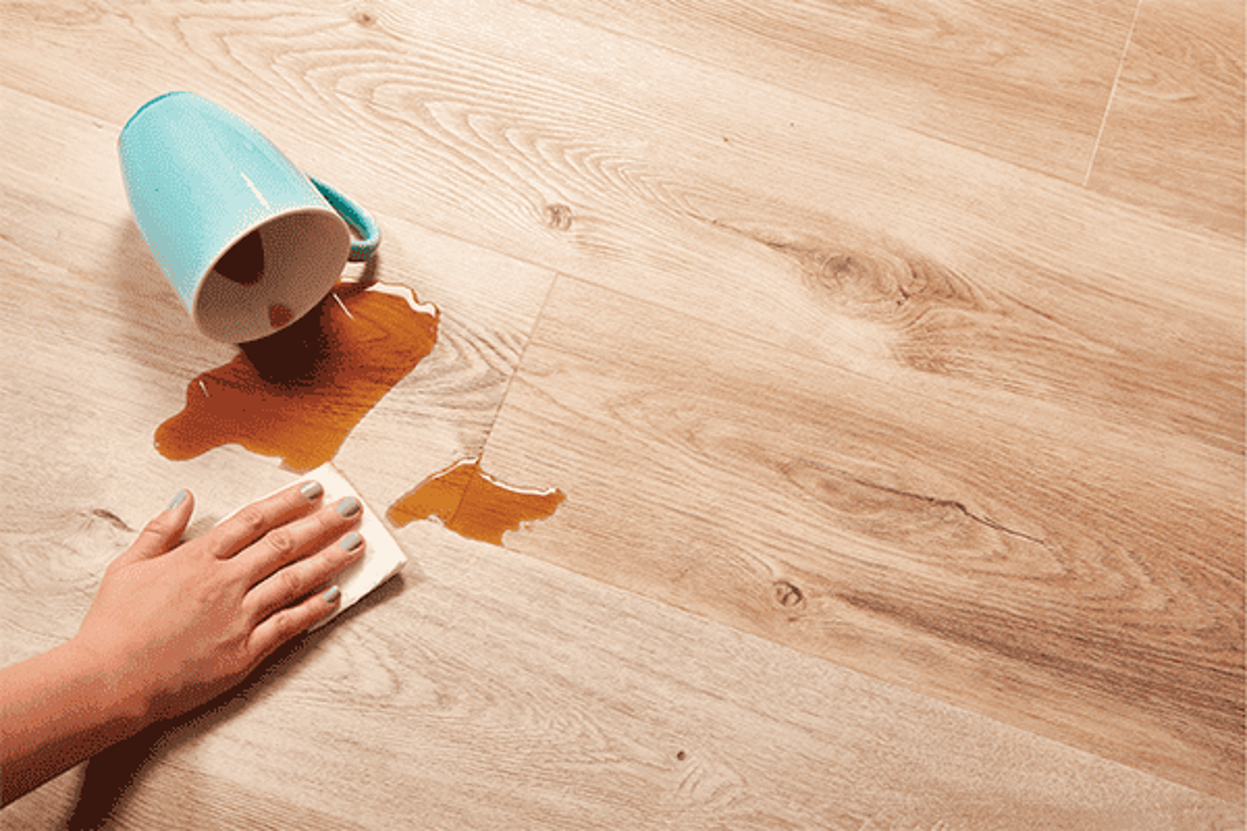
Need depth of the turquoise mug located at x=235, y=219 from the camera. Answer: Depth: 47.8 cm.
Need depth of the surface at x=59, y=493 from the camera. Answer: Depth: 55.0 cm.
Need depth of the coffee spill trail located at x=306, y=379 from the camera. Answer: Depth: 56.5 cm.
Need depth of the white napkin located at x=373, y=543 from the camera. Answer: Depth: 55.0 cm.
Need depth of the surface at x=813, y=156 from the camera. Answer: Depth: 60.5 cm.
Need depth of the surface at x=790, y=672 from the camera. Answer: Depth: 56.6 cm.
